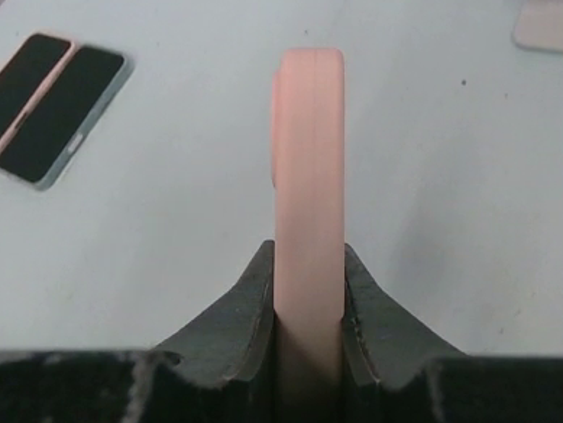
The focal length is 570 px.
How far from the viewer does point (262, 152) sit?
44.9 cm

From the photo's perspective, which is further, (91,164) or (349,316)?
(91,164)

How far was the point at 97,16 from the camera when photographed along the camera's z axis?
59.6 centimetres

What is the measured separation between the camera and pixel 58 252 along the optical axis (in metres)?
0.473

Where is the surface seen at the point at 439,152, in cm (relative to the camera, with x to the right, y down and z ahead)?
(11.3, -4.2, 39.7)

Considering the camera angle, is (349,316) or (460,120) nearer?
(349,316)

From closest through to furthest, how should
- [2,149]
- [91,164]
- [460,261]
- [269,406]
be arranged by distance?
[269,406] < [460,261] < [91,164] < [2,149]

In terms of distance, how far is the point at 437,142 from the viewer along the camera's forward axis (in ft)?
1.317

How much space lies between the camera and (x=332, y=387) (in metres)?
0.096

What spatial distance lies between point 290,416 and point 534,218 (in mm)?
306

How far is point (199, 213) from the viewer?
0.444 meters

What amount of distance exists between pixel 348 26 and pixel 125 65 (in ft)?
0.696

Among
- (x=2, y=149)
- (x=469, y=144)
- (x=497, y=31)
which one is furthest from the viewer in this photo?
(x=2, y=149)

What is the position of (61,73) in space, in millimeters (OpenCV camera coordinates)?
(-214, -135, 558)

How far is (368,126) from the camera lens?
0.427m

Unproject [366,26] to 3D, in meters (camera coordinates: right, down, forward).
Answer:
(0.072, -0.156, 0.470)

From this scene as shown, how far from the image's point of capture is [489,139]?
389 mm

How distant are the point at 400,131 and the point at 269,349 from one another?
347 mm

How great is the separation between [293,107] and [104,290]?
0.377 meters

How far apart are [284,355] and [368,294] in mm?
20

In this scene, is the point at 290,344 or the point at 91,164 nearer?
the point at 290,344

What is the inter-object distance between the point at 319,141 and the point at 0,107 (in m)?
0.552

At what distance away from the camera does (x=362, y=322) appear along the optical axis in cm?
9.2
